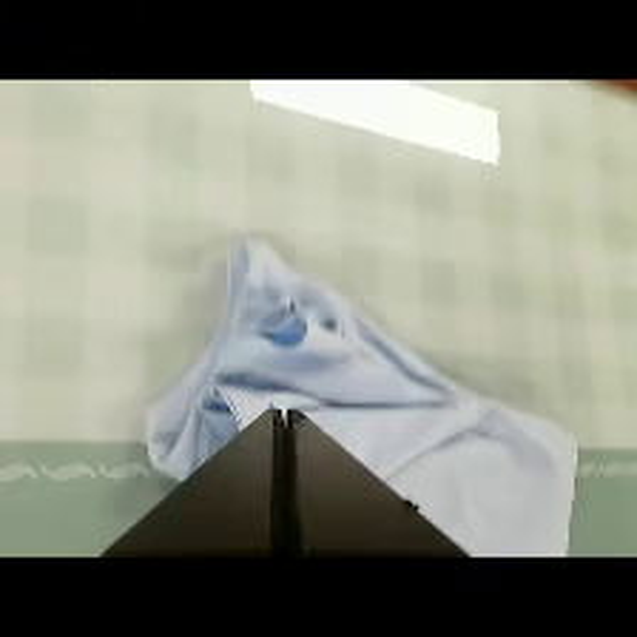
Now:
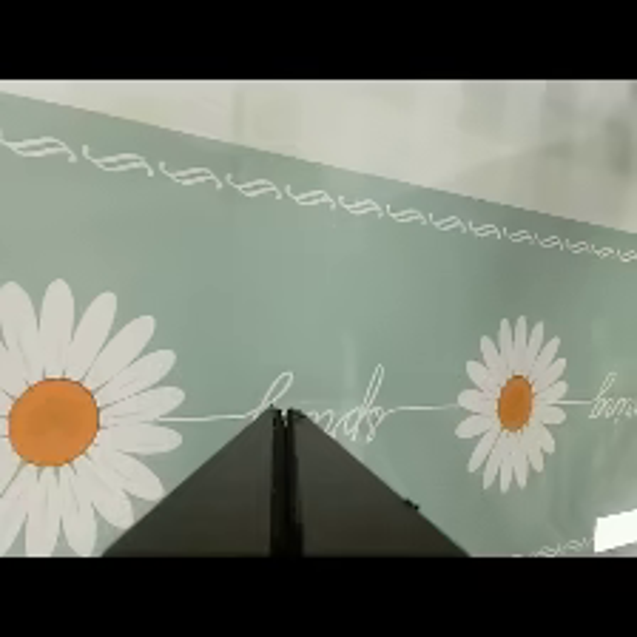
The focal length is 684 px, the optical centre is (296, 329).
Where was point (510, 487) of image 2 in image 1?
out of view
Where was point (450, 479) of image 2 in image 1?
out of view
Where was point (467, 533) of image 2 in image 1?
out of view
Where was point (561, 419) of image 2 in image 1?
out of view
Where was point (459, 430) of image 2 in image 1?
out of view
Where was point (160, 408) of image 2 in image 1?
out of view
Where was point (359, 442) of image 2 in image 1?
out of view
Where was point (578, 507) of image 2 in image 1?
out of view
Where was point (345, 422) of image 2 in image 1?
out of view
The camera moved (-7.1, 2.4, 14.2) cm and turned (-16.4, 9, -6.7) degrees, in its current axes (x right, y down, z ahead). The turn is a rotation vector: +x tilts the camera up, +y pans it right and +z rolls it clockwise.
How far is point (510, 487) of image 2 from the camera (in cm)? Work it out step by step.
Match in image 1: out of view, so can't triangulate
Estimated depth: about 47.0 cm
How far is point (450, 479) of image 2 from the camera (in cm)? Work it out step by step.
Match in image 1: out of view, so can't triangulate
Estimated depth: about 43.4 cm
